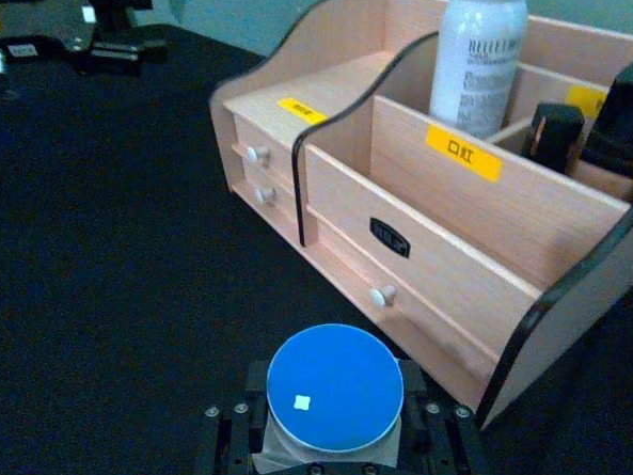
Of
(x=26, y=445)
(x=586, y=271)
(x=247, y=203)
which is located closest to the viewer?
(x=586, y=271)

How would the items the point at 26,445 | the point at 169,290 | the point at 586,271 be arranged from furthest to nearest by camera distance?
1. the point at 169,290
2. the point at 26,445
3. the point at 586,271

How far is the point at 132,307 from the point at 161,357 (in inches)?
1.98

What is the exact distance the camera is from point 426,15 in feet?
1.135

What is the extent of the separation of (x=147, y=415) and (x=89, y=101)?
0.474 metres

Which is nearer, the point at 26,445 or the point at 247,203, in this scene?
the point at 26,445

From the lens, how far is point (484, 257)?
179 mm

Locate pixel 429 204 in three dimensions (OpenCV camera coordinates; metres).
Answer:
(0.073, -0.021, 0.274)

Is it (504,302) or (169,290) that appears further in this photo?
(169,290)

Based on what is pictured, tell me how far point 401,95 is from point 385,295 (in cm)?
13.8

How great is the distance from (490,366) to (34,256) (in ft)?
1.114

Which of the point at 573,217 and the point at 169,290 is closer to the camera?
the point at 573,217

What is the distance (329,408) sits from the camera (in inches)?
5.32

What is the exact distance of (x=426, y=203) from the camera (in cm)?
27.5

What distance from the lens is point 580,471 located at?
19.7 centimetres

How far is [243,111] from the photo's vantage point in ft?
1.032

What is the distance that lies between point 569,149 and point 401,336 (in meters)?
0.134

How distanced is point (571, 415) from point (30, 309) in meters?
0.345

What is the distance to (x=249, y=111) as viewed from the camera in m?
0.314

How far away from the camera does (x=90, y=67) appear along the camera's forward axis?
1.130 feet

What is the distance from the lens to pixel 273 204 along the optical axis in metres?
0.347

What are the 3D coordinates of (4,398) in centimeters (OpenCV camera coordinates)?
(-18.3, 9.5, 24.2)

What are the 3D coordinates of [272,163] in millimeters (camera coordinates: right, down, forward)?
(-33, -55, 313)
